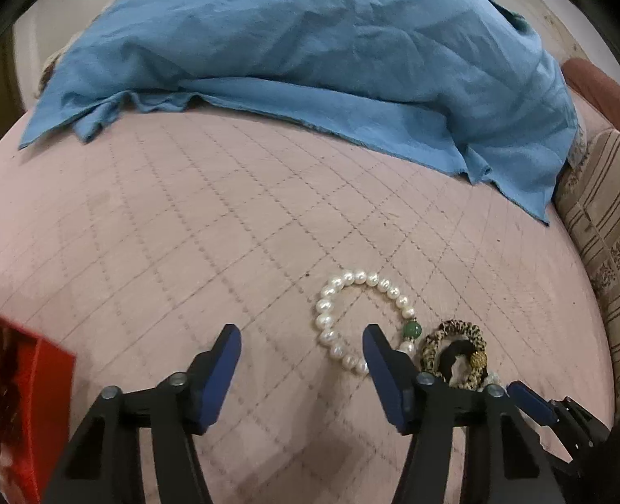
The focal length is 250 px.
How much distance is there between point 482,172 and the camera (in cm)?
29.0

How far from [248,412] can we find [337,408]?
0.05 m

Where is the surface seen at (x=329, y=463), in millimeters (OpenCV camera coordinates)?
(11, 109, 95)

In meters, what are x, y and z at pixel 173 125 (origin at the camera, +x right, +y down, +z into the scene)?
(-0.155, -0.149, 0.231)

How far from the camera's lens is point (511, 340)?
0.16 m

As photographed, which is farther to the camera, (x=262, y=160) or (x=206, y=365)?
(x=262, y=160)

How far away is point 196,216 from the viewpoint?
0.539 feet

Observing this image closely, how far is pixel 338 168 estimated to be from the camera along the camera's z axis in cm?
22.9

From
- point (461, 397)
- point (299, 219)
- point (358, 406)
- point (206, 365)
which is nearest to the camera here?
point (461, 397)

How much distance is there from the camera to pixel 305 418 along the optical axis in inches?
4.25

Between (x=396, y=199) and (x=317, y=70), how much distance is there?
192 mm

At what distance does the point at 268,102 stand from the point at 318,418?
31.7 centimetres

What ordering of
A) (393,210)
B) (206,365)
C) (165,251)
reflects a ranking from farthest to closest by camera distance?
(393,210)
(165,251)
(206,365)

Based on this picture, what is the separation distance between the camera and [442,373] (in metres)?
0.13

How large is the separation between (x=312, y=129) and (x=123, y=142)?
22.1cm

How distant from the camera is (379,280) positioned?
163 mm

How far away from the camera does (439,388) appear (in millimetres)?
65

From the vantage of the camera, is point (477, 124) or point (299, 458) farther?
point (477, 124)

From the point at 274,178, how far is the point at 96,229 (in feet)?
0.51

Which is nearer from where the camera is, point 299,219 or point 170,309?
point 170,309

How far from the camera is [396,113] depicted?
0.28 metres

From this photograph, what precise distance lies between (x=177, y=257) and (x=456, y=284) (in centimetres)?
21.0

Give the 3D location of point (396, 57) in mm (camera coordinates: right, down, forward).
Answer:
(109, -243, 228)
